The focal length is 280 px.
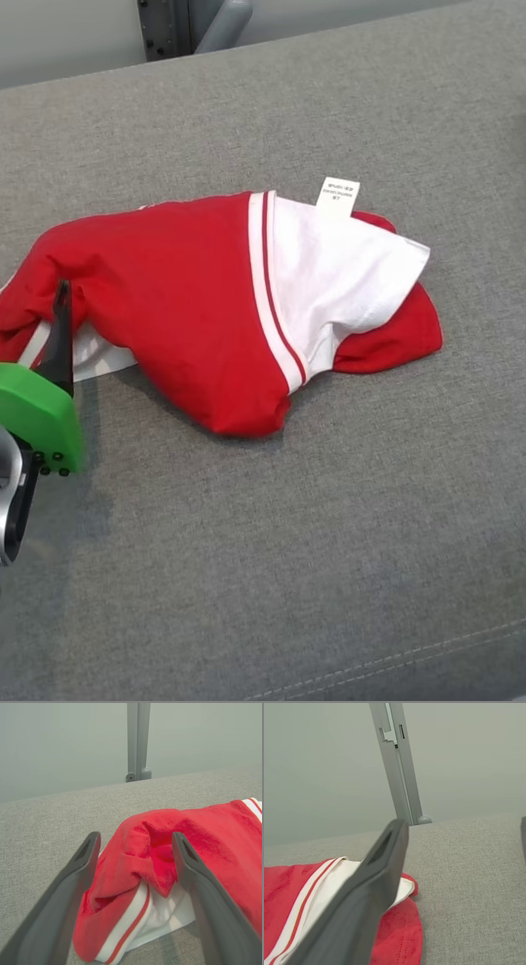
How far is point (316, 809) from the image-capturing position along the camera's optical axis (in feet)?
2.544

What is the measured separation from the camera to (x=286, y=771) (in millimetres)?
740

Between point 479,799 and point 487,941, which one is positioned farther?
point 479,799

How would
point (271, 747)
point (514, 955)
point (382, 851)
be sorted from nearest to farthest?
point (382, 851), point (514, 955), point (271, 747)

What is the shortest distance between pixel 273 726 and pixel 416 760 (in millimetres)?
337

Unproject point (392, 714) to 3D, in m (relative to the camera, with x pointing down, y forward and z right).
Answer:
(-0.278, 0.648, -0.008)

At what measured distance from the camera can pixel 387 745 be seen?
67.8 centimetres

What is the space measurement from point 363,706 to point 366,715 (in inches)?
0.83

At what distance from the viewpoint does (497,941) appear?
24.7 centimetres

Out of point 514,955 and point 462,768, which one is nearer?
point 514,955

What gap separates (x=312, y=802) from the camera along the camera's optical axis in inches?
30.23

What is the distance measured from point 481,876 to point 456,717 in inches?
17.53

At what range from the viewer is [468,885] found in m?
0.313

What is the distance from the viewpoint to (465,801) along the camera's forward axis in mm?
712

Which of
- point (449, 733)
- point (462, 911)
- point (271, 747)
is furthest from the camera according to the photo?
point (271, 747)

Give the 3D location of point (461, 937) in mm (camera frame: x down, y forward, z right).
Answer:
(93, 260, 60)

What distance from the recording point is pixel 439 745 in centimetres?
66.0

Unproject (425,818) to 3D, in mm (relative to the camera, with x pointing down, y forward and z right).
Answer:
(-41, 747, 80)

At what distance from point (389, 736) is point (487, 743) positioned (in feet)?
0.776

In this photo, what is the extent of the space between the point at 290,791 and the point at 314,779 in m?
0.073

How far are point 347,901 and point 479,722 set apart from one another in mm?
644

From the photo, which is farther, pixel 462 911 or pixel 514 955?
pixel 462 911

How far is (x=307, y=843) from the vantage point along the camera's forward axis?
501 mm
